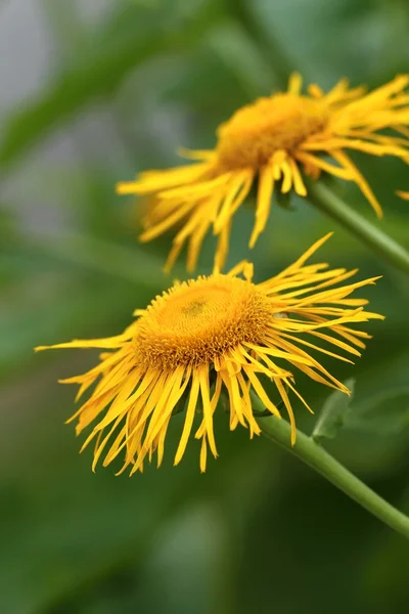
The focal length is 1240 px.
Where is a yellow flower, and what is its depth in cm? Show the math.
Pixel: (217, 355)
Endpoints: (79, 420), (373, 281)
Size in the image = sqrt((373 - 79)^2 + (420 - 281)^2) = 325 px
Actual size ≈ 6.8 cm
Distance = focal length * actual size / size in the image = 1240 * 6.8 / 325 = 25.9 cm
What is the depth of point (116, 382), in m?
0.263
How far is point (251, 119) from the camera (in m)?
0.328
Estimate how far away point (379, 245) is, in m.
0.301
